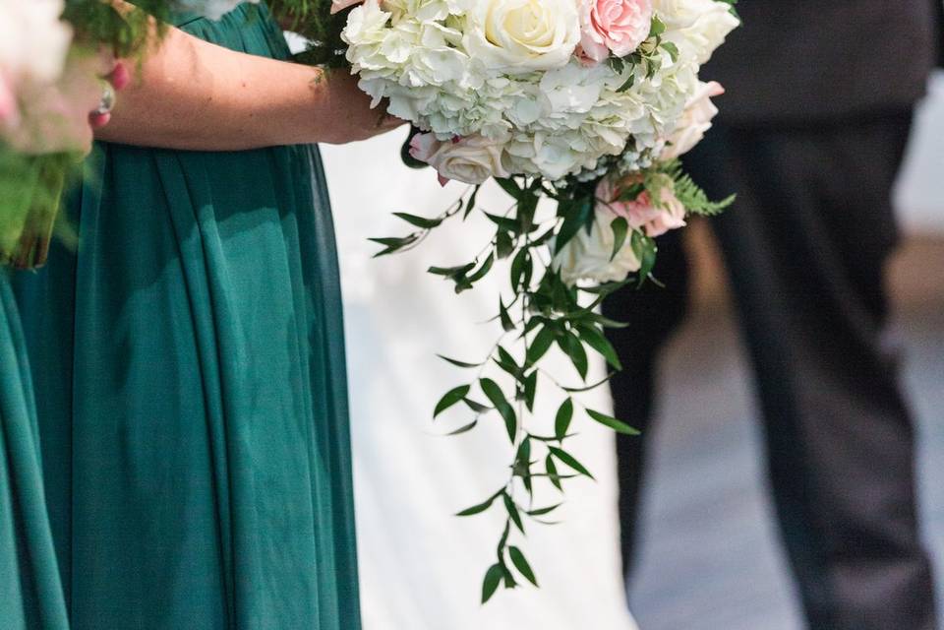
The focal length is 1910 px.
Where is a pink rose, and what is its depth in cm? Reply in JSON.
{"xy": [643, 206], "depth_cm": 149.4}
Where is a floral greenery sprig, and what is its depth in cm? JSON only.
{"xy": [537, 332], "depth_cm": 161.1}
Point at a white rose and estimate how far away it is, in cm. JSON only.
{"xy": [595, 254], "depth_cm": 150.0}
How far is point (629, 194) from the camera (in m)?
1.49
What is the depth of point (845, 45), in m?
2.23
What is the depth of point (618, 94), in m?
1.37
